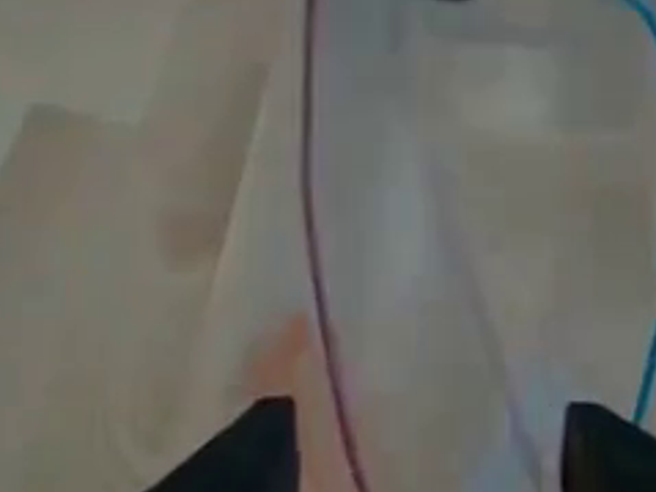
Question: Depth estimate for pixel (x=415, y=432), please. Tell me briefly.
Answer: Maybe 30 cm.

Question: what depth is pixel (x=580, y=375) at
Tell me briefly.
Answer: Somewhere near 33 cm.

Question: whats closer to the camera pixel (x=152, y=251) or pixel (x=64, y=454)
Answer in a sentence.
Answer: That's pixel (x=64, y=454).

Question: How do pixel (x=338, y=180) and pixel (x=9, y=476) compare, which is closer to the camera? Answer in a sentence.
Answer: Pixel (x=9, y=476) is closer to the camera.

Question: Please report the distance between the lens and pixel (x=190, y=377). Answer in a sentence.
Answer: The camera is 30 cm from pixel (x=190, y=377).

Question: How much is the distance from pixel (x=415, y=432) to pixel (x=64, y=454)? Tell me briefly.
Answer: Around 12 cm.

